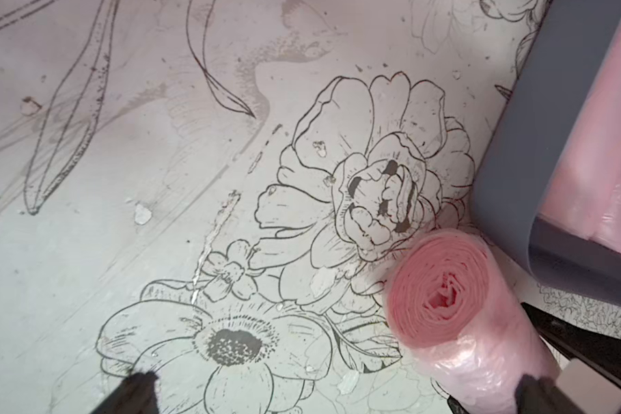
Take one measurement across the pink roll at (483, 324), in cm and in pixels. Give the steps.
True span ~ 4.8 cm
Edges: (420, 370), (517, 300)
Span in the image = sqrt((517 - 420)**2 + (370 - 300)**2) = 120 px
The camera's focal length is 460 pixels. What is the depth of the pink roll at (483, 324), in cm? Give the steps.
Distance from the camera = focal length * true span / span in the image = 460 * 4.8 / 120 = 18.4 cm
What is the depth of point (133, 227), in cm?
15.0
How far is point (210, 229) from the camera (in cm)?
16.3
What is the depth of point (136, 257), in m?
0.153
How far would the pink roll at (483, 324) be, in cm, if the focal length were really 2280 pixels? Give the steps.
Distance from the camera = focal length * true span / span in the image = 2280 * 4.8 / 120 = 91.2 cm
